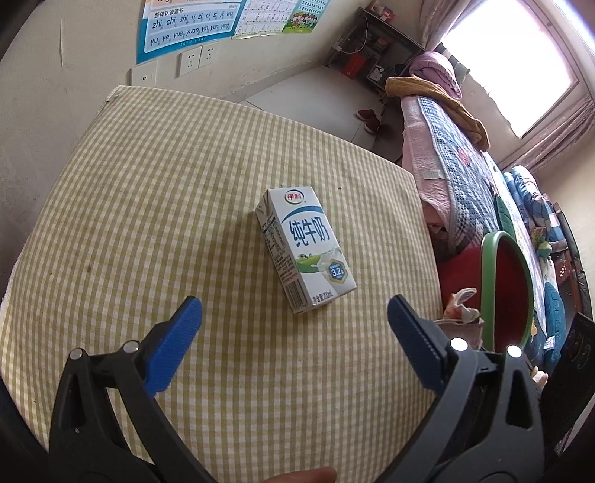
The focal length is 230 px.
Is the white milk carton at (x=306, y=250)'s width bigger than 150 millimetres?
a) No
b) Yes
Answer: a)
